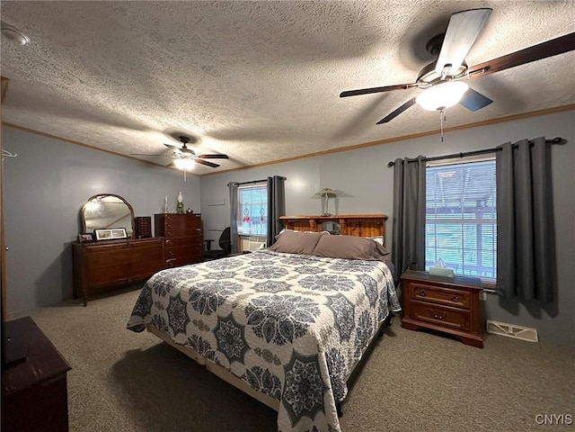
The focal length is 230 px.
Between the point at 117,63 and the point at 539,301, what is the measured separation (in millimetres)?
4315

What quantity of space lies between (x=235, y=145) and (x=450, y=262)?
3.29 meters

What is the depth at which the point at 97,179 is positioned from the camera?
3.80m

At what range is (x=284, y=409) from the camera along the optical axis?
1.16 m

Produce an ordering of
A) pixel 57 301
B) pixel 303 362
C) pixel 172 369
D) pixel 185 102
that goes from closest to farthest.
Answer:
pixel 303 362
pixel 172 369
pixel 185 102
pixel 57 301

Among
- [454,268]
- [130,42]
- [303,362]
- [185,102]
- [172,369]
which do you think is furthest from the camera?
[454,268]

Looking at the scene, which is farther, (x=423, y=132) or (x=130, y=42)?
(x=423, y=132)

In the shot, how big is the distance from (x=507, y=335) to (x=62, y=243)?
19.2ft

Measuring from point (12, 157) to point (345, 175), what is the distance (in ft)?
14.8

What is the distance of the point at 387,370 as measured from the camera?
1.85 metres

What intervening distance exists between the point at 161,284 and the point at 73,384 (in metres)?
0.89

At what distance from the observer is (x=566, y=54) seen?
1542mm

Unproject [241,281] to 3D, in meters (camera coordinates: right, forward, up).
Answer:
(-0.39, 1.93, -0.55)

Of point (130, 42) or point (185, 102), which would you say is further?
point (185, 102)

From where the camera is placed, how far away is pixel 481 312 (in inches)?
99.1

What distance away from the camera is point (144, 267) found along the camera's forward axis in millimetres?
3852

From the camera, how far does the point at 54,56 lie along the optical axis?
171cm

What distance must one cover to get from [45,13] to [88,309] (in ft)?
10.8

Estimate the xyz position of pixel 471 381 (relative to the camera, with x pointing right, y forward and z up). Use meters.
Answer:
(1.39, 1.72, -1.25)

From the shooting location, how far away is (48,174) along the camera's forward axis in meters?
3.29

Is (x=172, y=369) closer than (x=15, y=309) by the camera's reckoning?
Yes

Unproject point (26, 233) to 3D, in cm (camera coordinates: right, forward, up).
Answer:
(-359, 312, -24)

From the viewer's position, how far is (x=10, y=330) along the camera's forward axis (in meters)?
1.15
